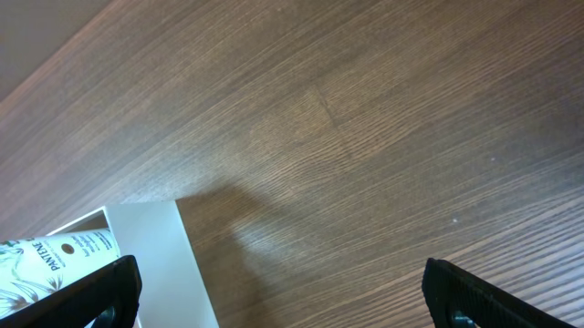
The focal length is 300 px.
Report the point-to-point distance between the point at column 209, row 129 and the point at column 572, row 87.
(A) 21 cm
(B) 12 cm
(C) 37 cm
C
Camera distance of the point at column 209, row 129?
(A) 37 cm
(B) 73 cm
A
Distance of the point at column 23, row 221 relative to the point at column 240, row 175?
(A) 38 cm
(B) 75 cm
A
Tell me the distance from the camera to the point at column 533, row 119.
(A) 16 cm
(B) 10 cm
(C) 45 cm
(D) 27 cm
D
Compute the depth of the point at column 205, row 148 in camera coordinates.
(A) 15 cm
(B) 37 cm
(C) 58 cm
(D) 23 cm
B
The point at column 23, row 221 and the point at column 572, row 87: which is further from the camera?
(A) the point at column 23, row 221
(B) the point at column 572, row 87
A
Out of the point at column 240, row 175 and the point at column 28, row 271, which one is the farther away?
(A) the point at column 240, row 175
(B) the point at column 28, row 271
A
